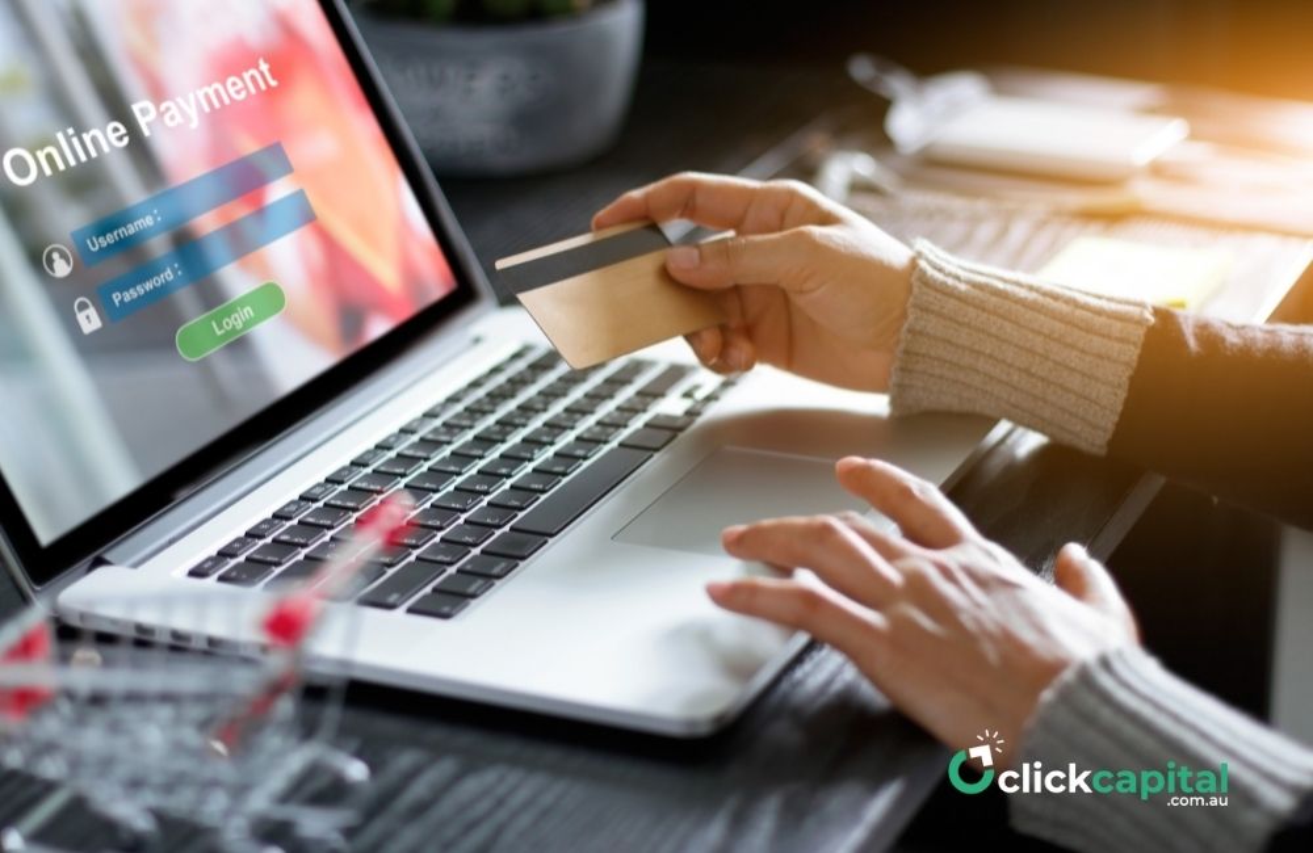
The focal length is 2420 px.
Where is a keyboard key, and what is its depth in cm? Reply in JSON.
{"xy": [581, 492], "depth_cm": 90.5}
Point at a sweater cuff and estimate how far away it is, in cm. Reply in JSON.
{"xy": [1016, 351], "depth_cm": 96.1}
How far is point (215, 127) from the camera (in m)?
0.955
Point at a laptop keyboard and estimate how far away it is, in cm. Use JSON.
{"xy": [472, 480], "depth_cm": 91.3}
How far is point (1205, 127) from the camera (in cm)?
129.5
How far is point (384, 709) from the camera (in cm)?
80.1
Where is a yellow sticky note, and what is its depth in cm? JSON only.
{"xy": [1140, 270], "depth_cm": 108.1}
